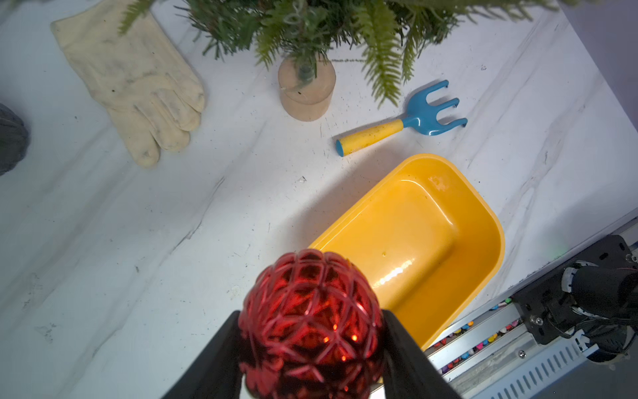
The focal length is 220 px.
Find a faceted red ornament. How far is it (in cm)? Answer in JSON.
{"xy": [311, 322], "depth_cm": 7.1}
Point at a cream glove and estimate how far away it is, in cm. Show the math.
Location: (134, 71)
Edges: (96, 100), (174, 47)
Span in pixels = sqrt((174 - 96)^2 + (100 - 47)^2) = 94 px
Real span: about 13.1 cm
Distance = focal length * real span / span in pixels = 220 * 13.1 / 94 = 30.7 cm
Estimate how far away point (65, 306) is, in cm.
29.2
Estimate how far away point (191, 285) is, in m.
0.305
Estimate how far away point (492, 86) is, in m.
0.372
